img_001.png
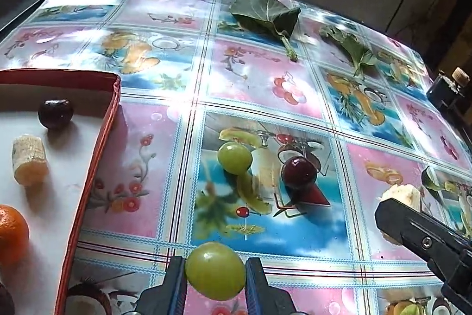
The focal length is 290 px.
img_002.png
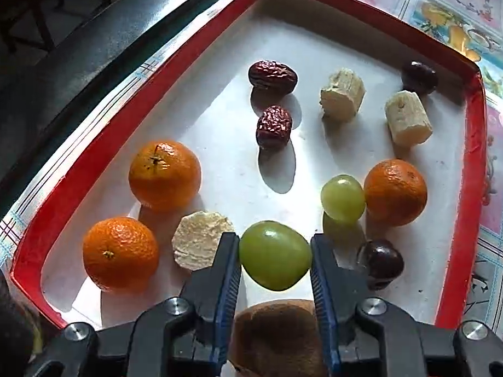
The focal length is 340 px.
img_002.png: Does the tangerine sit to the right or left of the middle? right
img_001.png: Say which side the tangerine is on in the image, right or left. left
